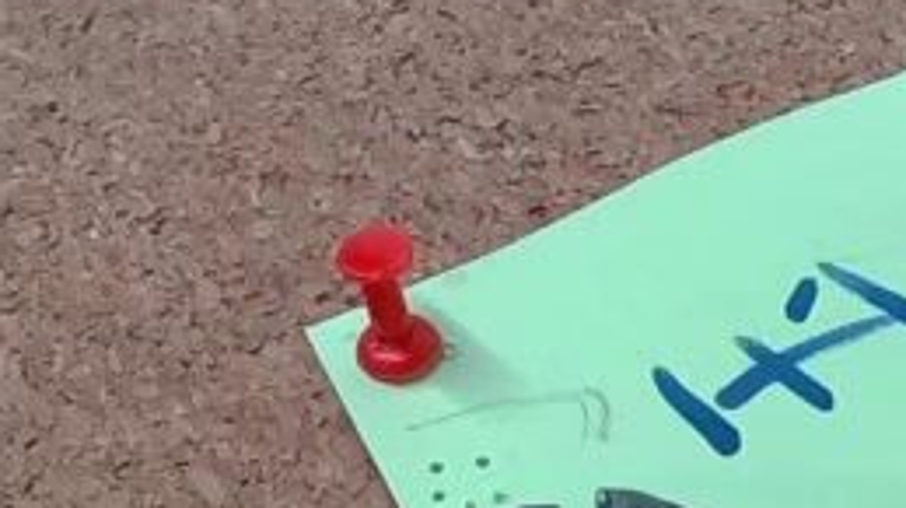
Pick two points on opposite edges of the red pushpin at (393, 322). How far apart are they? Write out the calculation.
True size ≈ 1.4 cm
Endpoints: (373, 225), (406, 379)
Size in pixels = √((406 - 373)² + (379 - 225)²) = 157 px
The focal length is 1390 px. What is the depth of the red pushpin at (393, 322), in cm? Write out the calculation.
Depth = focal length · true size / size in pixels = 1390 · 1.4 / 157 = 12.4 cm
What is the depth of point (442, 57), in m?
0.15
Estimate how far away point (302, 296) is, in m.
0.13
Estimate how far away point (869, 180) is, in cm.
13.6
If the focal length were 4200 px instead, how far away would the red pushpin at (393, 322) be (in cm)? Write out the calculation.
Depth = focal length · true size / size in pixels = 4200 · 1.4 / 157 = 37.5 cm
